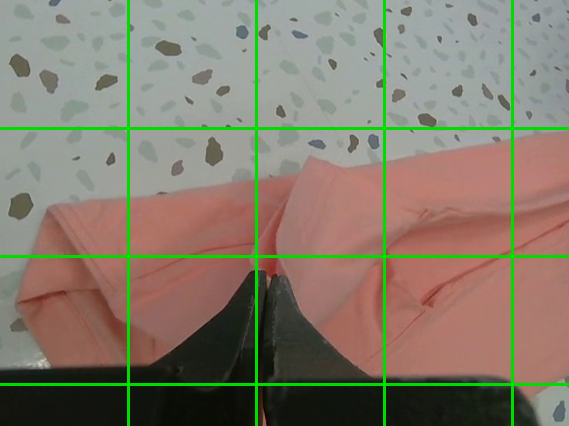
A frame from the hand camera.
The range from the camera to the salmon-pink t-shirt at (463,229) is 0.39 meters.
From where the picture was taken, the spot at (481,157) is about 0.43 meters away.
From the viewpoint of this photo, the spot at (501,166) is 0.43 meters away.
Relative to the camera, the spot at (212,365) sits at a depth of 0.07 meters.
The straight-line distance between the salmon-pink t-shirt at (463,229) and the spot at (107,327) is 0.31 meters.
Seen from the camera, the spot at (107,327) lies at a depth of 0.28 meters.
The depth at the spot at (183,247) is 0.31 meters.
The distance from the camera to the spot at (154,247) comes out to 0.30 meters.
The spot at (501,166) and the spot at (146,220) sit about 0.35 meters from each other.
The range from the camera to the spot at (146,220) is 0.31 meters.
